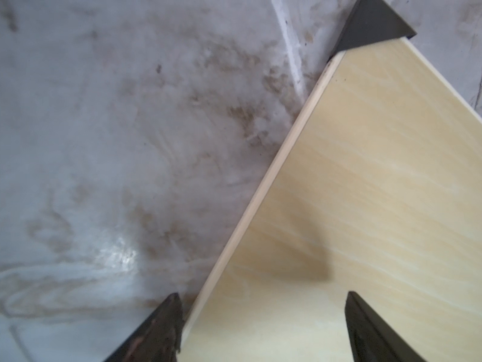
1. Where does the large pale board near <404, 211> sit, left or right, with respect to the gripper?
right
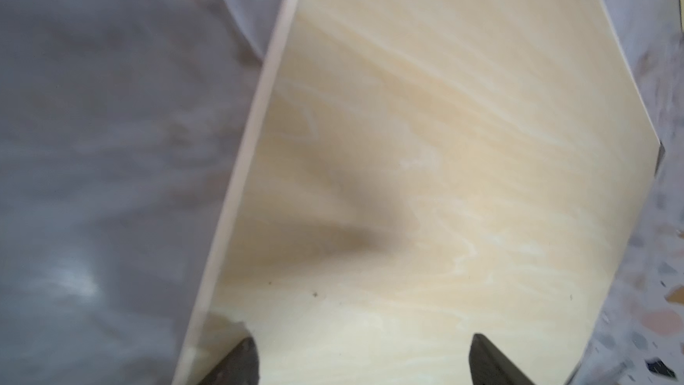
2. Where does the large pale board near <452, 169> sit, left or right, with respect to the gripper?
right
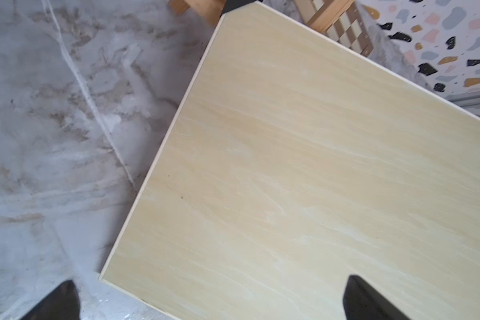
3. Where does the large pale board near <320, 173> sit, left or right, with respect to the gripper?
right
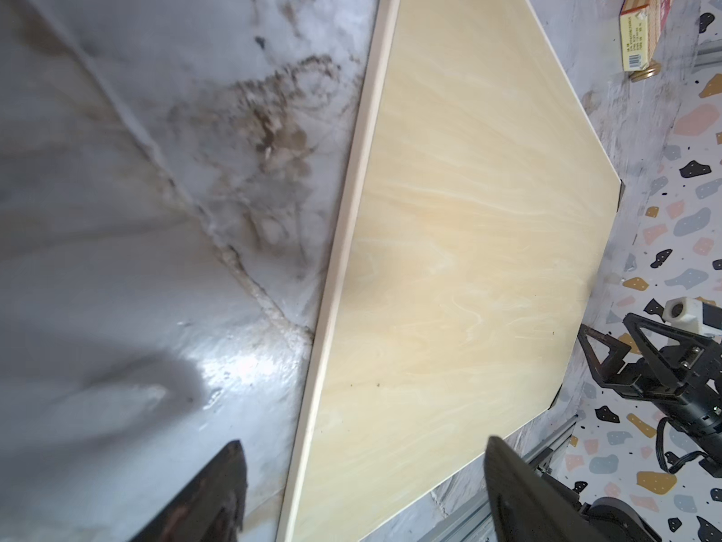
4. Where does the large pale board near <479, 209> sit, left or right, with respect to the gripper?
right
